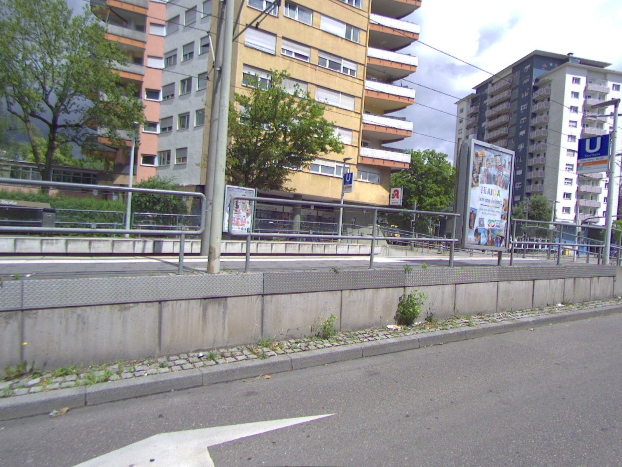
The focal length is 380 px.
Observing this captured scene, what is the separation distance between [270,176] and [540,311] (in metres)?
21.1

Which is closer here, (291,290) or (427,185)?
(291,290)

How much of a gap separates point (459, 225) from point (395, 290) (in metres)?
1.87

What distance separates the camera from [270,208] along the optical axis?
3364cm

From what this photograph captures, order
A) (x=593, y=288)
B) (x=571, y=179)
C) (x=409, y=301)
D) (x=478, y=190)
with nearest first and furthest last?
(x=409, y=301) → (x=478, y=190) → (x=593, y=288) → (x=571, y=179)

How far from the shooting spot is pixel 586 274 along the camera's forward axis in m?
9.14

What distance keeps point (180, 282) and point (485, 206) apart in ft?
18.4

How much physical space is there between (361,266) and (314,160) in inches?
1033

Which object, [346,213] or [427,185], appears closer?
[346,213]

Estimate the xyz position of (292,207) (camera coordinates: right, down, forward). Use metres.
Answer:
(-1.51, -2.05, 31.32)

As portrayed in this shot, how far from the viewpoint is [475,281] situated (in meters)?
6.91

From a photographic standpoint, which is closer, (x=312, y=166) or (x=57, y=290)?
(x=57, y=290)

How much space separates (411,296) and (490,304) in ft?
7.08

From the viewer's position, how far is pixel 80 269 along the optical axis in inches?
165

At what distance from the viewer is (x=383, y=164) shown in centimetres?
3448

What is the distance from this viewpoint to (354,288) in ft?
17.8

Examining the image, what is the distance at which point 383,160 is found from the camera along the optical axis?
33510 millimetres

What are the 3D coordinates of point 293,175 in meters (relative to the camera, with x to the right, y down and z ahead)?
(-1.38, -4.37, 30.15)

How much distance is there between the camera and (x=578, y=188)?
258 feet

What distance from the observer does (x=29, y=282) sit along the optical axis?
3.45 metres

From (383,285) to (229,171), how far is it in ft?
66.8

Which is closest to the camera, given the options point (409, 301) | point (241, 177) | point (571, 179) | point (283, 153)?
point (409, 301)

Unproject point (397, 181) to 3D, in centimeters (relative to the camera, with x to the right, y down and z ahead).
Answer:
(924, -536, 4126)
